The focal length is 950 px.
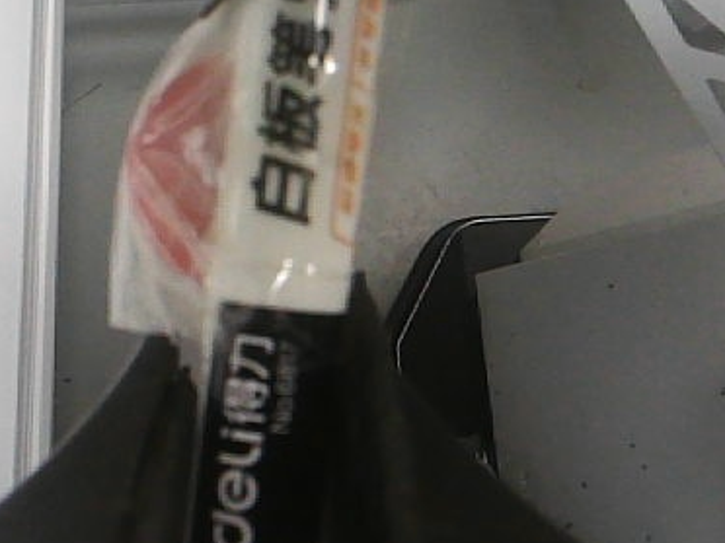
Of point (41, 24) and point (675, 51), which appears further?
point (675, 51)

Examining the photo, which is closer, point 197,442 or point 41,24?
point 197,442

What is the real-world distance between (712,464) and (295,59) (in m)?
0.563

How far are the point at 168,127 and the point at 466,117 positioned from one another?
3.771ft

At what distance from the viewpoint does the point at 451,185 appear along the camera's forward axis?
121.1 centimetres

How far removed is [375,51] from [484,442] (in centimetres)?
84.2

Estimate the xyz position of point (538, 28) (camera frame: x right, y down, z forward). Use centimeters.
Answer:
(23.3, -32.3, 127.7)

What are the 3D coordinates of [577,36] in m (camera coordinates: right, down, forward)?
(0.283, -0.311, 1.277)

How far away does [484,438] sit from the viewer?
36.30 inches

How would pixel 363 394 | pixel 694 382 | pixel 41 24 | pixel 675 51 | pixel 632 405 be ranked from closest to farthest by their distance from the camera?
pixel 363 394 < pixel 41 24 < pixel 675 51 < pixel 694 382 < pixel 632 405

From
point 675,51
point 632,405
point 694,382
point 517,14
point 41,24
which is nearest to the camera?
point 41,24

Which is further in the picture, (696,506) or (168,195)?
(696,506)

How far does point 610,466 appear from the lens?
0.708m

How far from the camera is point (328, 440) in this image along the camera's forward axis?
0.109 metres

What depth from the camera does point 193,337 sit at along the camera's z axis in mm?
109

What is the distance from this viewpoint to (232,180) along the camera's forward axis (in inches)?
4.12

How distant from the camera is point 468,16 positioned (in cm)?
127.4

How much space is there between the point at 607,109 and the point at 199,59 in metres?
1.204

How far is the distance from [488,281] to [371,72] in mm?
820

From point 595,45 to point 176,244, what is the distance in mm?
1243

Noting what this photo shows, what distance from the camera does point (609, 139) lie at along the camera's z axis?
4.079 feet

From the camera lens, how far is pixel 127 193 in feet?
0.393

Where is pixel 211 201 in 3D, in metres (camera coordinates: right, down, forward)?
(-0.017, -0.008, 0.107)
